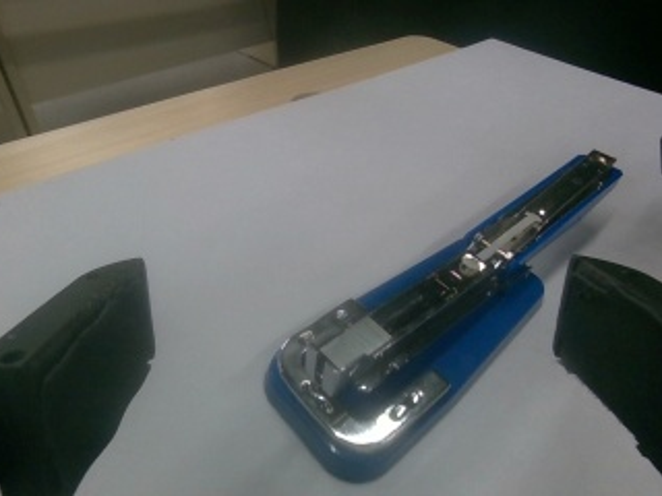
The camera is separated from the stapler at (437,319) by 7 inches.
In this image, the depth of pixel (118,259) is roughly 9 inches.
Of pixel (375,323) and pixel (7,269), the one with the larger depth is pixel (7,269).
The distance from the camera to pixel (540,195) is 9 inches.
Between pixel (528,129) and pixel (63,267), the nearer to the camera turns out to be pixel (63,267).
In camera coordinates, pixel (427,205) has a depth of 11 inches.
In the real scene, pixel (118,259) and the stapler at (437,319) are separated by 6 inches, point to point.
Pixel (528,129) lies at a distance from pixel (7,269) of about 14 inches.
